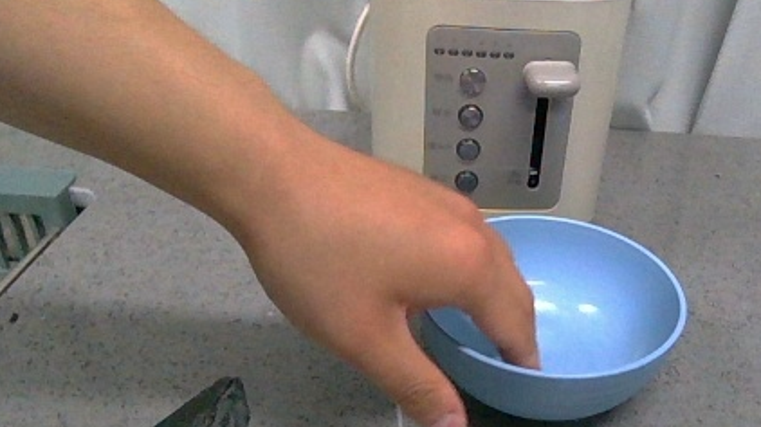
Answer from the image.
Quick check: fingertips to the blue bowl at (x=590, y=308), along the approach axis, how far? I need it in millimetres. Roughly is fine. Return JSON.
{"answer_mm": 276}
How far left/right must the TCP travel to sit in line with the blue bowl? I need it in millimetres. Roughly is fine. Return JSON. Use signs: + is right.
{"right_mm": 60}
If the gripper moves 200 mm in the direction it points, is it still short of the toaster, or not? Return JSON.
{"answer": true}
